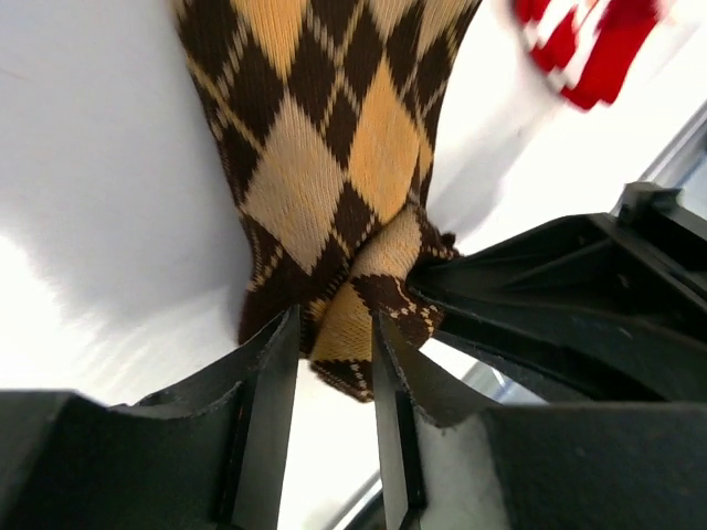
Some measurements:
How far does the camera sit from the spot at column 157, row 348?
148 millimetres.
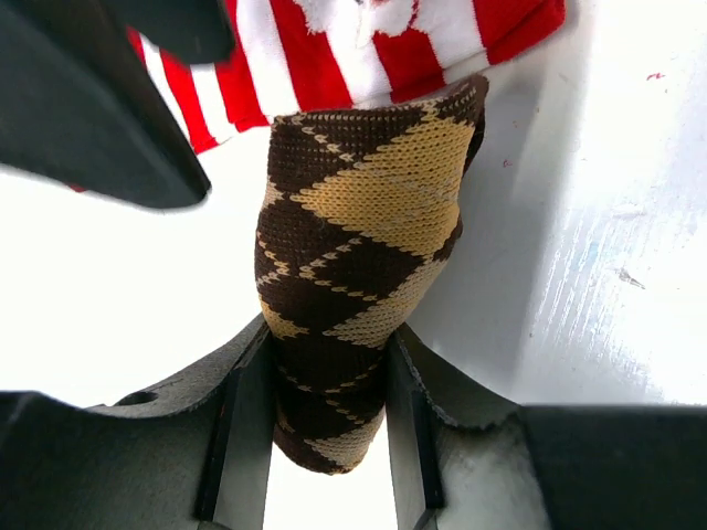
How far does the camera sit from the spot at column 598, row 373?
133 millimetres.
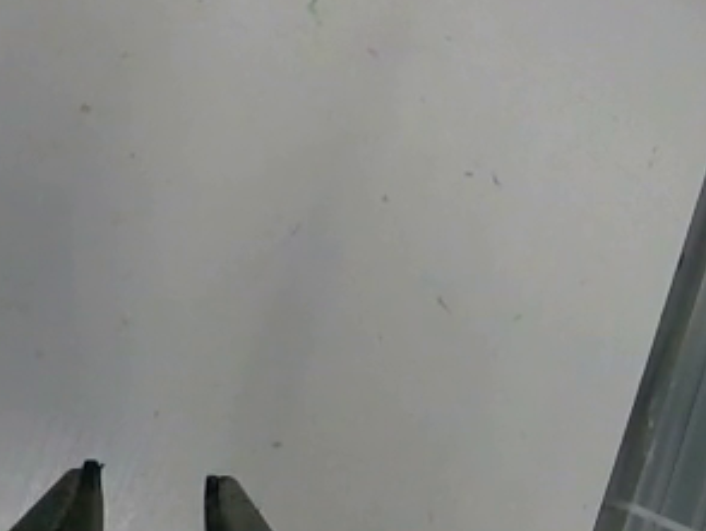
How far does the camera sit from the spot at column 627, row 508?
448 millimetres.
